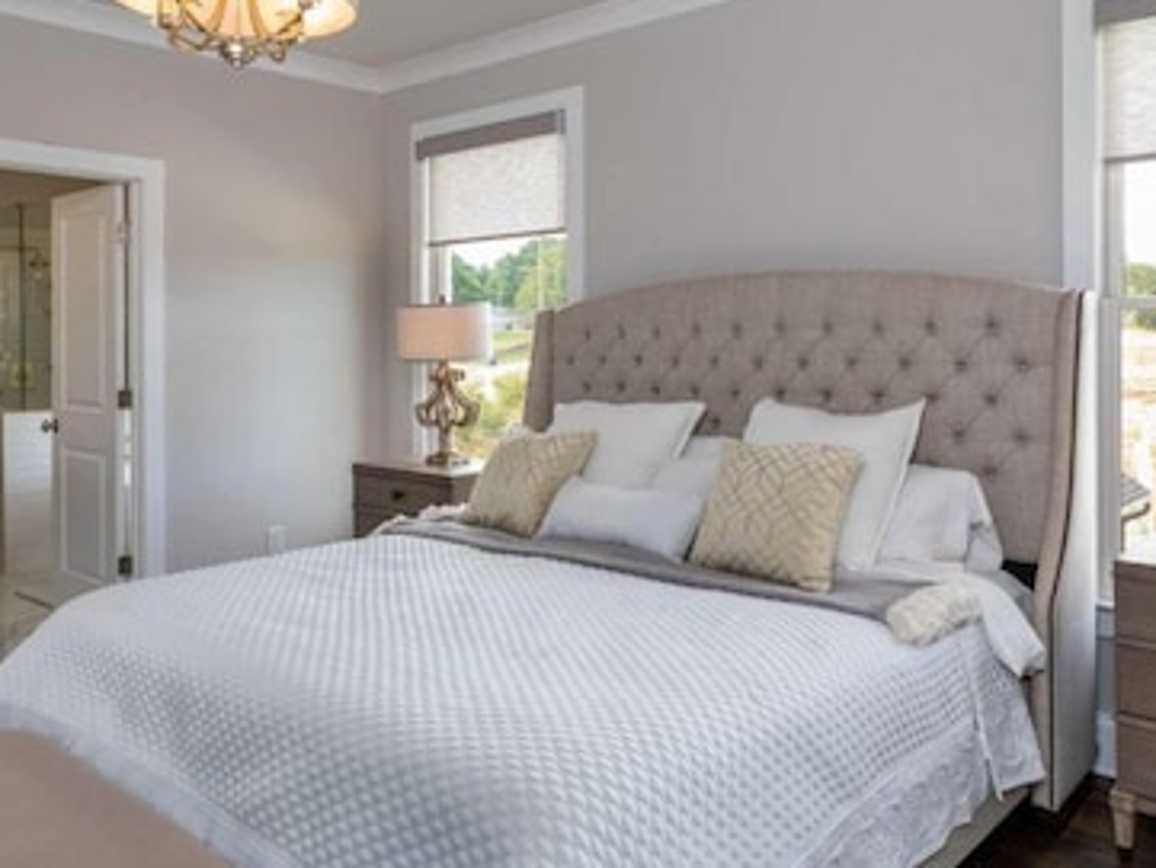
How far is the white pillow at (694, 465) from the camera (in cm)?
334.0
